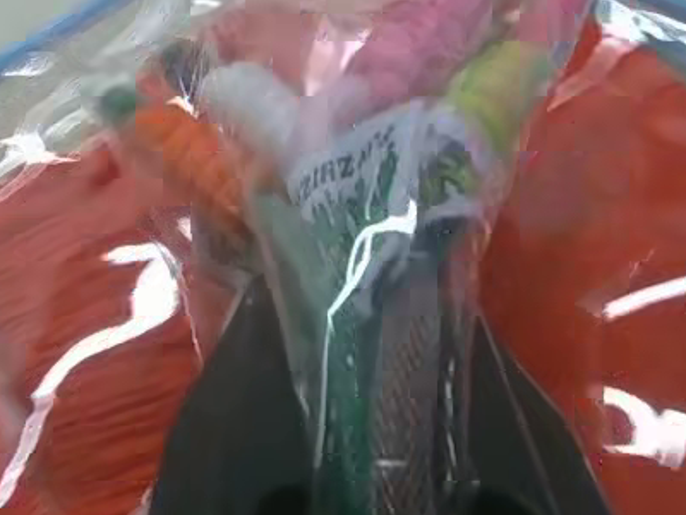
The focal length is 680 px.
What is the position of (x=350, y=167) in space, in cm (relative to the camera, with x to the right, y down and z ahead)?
(0.1, -1.0, 7.1)

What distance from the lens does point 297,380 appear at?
6.4 centimetres

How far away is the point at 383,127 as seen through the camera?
7.3 cm

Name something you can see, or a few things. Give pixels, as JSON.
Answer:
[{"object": "small clear packet", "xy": [393, 165]}]

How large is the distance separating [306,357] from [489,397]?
1.8 centimetres

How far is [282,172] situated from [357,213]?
12 mm

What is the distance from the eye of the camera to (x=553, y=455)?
63 millimetres

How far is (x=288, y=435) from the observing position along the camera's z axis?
2.38 inches

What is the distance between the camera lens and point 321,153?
7.4cm

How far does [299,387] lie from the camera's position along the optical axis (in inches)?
2.51

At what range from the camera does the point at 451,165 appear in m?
0.07

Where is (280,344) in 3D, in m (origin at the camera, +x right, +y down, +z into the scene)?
(-0.006, 0.008, 0.066)

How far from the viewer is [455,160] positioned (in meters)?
0.07

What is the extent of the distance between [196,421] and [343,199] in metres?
0.03
